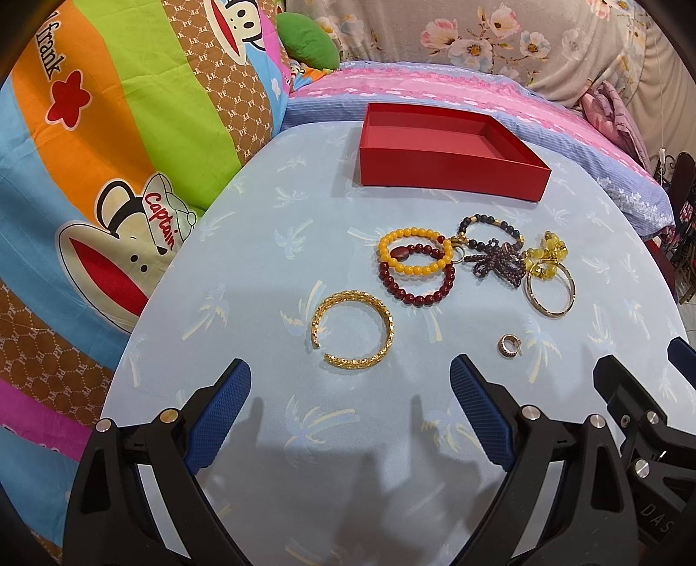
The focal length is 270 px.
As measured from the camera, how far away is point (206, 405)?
75 millimetres

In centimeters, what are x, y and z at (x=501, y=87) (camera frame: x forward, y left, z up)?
(74.5, -63.1, 80.2)

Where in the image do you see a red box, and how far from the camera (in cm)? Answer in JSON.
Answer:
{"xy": [453, 166], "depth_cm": 26.2}

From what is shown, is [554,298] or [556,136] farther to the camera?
[556,136]

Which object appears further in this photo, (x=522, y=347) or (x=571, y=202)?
(x=571, y=202)

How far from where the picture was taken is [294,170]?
34.1cm

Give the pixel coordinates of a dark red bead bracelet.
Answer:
[418, 283]

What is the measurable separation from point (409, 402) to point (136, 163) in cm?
37.2

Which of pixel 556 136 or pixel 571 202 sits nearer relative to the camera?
pixel 571 202

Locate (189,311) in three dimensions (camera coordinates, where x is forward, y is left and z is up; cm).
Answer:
(20.1, 13.7, -2.4)

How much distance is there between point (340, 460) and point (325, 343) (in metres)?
0.08

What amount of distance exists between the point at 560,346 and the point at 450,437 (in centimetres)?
11.9

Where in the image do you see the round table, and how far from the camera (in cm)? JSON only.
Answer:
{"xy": [261, 244], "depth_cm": 24.7}

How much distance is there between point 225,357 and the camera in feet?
0.57

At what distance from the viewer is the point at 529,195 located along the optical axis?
270 mm

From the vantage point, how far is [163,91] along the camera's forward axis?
211mm

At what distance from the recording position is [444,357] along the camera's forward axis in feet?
0.55

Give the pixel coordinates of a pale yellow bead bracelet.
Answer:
(546,253)

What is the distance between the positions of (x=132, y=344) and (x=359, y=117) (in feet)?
1.89

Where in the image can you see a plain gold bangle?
(550, 292)

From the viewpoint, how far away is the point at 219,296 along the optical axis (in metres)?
0.21

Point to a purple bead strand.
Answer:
[496,261]

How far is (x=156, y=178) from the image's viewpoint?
0.839 feet
